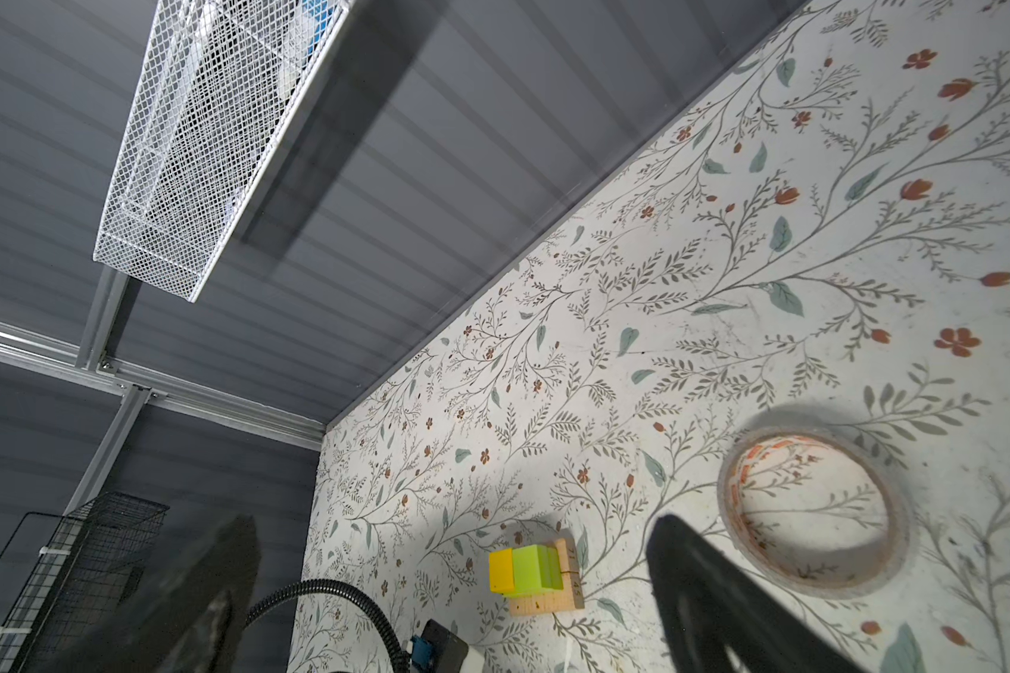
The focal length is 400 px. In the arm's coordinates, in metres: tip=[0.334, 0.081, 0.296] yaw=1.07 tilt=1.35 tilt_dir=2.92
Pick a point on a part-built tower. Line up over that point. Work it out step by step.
Part-built tower: pixel (534, 576)
Spot straight below the gripper: (825, 633)
Gap right in the image ≈ -0.172 m
Gap up in the image ≈ 0.046 m
Image right, in the arm's axes = (cos(yaw), sin(yaw)) = (cos(1.07), sin(1.07)) = (0.480, 0.877)
Image up, in the arm's axes = (-sin(yaw), cos(yaw)) = (-0.877, 0.480)
Move = gap right × image right + gap up × image up = -0.172 × (0.480, 0.877) + 0.046 × (-0.877, 0.480) = (-0.123, -0.129) m
New position = tip + move = (0.334, 0.081) + (-0.123, -0.129) = (0.211, -0.048) m
Length of the move = √((-0.123)² + (-0.129)²) = 0.178 m
Lined up already (within 0.02 m)? 0.178 ≥ 0.02, so no
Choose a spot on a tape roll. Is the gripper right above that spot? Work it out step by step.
Tape roll: pixel (812, 510)
Spot straight below the gripper: (825, 633)
Gap right in the image ≈ 0.024 m, ignoring height (the point only appears left of the landing spot because of the viewpoint)
Gap up in the image ≈ 0.056 m
Image right, in the arm's axes = (cos(yaw), sin(yaw)) = (cos(1.07), sin(1.07)) = (0.480, 0.877)
Image up, in the arm's axes = (-sin(yaw), cos(yaw)) = (-0.877, 0.480)
Move = gap right × image right + gap up × image up = 0.024 × (0.480, 0.877) + 0.056 × (-0.877, 0.480) = (-0.038, 0.048) m
New position = tip + move = (0.334, 0.081) + (-0.038, 0.048) = (0.296, 0.129) m
Length of the move = √((-0.038)² + 0.048²) = 0.061 m
Lined up (within 0.02 m)? 0.061 ≥ 0.02, so no
